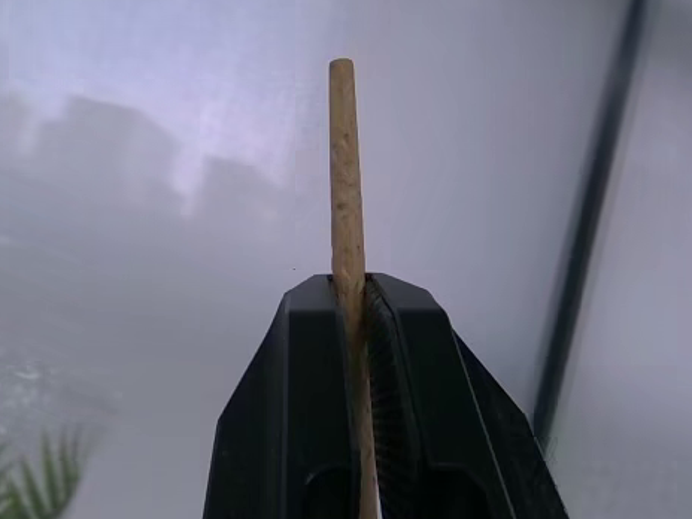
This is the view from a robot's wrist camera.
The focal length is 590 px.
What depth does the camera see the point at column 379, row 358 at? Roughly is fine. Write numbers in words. eight centimetres
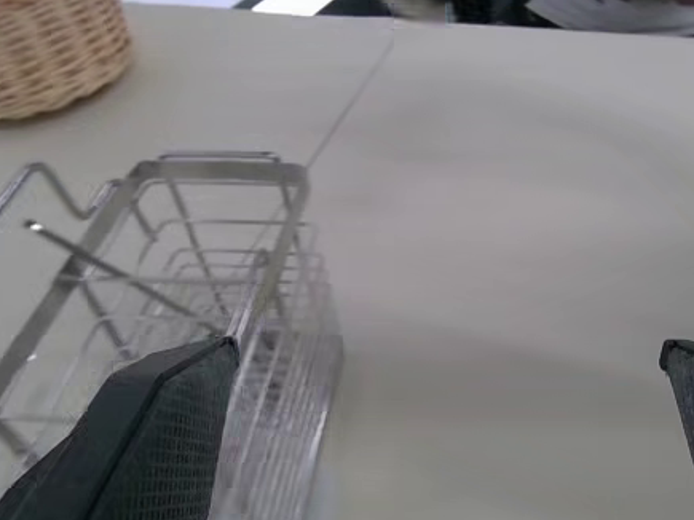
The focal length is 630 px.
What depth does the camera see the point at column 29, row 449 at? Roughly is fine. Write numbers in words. twenty-three centimetres
